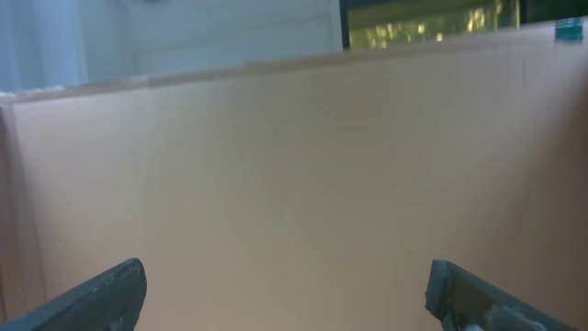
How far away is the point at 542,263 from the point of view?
0.651 m

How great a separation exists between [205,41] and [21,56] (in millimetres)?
1306

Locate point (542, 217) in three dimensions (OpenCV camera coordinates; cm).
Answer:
(55.0, 11.5, 64.4)

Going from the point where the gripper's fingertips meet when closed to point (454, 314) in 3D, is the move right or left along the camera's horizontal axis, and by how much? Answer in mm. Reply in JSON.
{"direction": "right", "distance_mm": 46}

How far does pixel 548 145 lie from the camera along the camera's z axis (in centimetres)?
63.7

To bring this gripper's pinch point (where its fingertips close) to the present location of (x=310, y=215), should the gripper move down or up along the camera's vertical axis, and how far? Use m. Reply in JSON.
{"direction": "down", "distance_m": 0.093}

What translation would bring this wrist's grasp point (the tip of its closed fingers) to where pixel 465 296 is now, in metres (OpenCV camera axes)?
(0.045, -0.001, -0.018)

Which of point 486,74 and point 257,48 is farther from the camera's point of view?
point 257,48

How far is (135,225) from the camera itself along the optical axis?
87.2 cm

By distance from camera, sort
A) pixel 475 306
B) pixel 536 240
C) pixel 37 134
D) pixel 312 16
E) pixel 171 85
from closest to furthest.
pixel 475 306
pixel 536 240
pixel 171 85
pixel 37 134
pixel 312 16

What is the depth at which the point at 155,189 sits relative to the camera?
2.786ft

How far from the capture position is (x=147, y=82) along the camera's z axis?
33.12 inches

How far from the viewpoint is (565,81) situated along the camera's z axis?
0.629 metres

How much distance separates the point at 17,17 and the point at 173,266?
2.446 meters

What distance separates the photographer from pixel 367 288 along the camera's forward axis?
73.9 cm

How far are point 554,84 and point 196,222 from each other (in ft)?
3.006

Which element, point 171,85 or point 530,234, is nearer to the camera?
point 530,234

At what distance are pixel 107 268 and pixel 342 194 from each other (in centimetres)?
75.5

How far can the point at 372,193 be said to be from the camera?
2.366 feet

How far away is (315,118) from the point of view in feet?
2.463

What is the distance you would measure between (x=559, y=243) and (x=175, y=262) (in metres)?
0.947

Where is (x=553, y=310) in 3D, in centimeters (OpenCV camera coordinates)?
(58.0, 32.1, 65.4)

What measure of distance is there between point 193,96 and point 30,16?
2.289 meters

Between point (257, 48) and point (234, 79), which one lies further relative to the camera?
point (257, 48)

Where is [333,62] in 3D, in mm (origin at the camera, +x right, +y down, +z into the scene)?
(107, -255, 739)

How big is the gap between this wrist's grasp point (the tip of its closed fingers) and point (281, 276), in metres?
0.738

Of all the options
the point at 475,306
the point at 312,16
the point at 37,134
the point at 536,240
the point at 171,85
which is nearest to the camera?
the point at 475,306
